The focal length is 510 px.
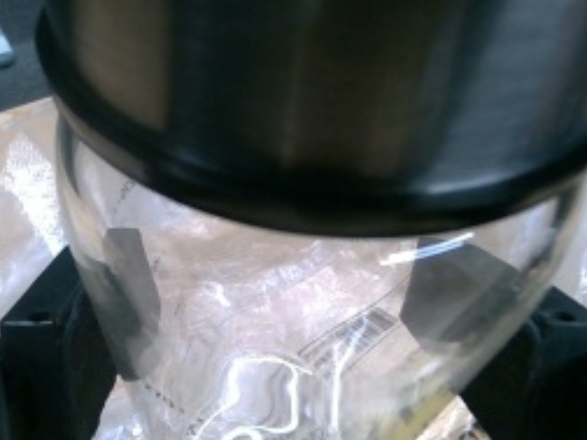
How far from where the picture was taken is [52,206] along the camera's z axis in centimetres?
16.3

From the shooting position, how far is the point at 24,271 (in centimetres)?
15.0

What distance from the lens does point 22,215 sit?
155 millimetres

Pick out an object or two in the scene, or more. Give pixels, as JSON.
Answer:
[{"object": "steel collar", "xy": [336, 64]}, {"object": "clear glass vessel", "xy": [290, 366]}]

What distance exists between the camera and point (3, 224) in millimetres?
148

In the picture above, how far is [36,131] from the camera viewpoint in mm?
167

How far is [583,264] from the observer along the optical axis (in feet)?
0.73

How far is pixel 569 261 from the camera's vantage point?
0.23 m
